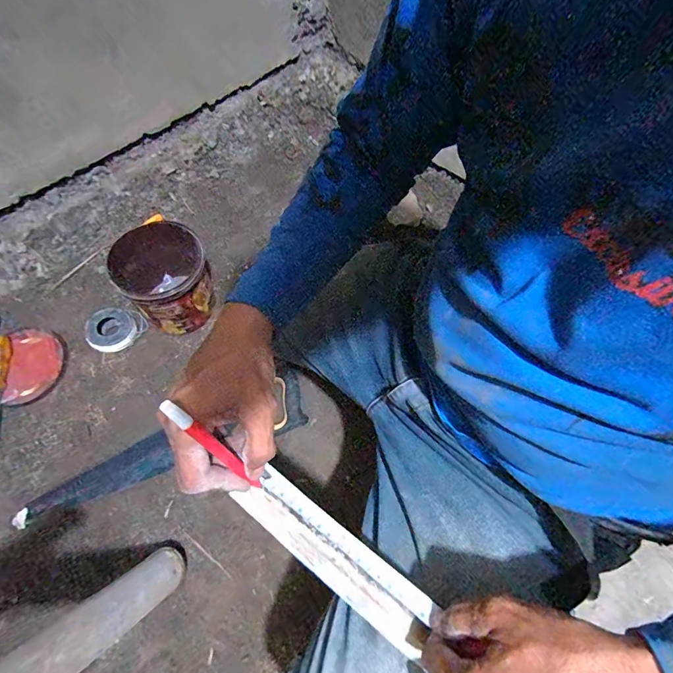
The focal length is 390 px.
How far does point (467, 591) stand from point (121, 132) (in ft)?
3.39

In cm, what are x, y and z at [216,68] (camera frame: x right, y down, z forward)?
(-28.0, -62.6, 91.7)

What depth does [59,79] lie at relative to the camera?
0.69 m

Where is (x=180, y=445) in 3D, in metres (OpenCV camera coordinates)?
(-0.107, 0.075, 0.267)

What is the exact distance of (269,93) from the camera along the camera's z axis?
3.391ft

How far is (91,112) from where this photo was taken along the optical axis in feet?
2.58

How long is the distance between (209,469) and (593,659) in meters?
0.25

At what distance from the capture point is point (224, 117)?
99.5 centimetres

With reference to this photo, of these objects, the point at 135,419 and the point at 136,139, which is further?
the point at 136,139

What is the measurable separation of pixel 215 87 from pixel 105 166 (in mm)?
321

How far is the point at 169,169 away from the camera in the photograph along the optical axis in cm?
95.2

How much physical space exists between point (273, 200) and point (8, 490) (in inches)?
29.83

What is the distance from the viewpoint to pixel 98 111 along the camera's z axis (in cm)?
79.8

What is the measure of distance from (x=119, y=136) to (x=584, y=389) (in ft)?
3.29

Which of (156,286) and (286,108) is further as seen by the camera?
(286,108)

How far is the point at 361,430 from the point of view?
0.60 metres

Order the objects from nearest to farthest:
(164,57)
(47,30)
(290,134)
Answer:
(47,30) → (164,57) → (290,134)

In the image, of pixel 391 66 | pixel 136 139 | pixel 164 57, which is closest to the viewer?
pixel 391 66

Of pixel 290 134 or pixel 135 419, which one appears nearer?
pixel 135 419

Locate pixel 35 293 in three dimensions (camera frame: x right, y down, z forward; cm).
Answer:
(-62.3, -8.9, 80.9)

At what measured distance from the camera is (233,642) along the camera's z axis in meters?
0.57

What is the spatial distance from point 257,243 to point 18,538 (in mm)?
691

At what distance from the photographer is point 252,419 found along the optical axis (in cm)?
28.7
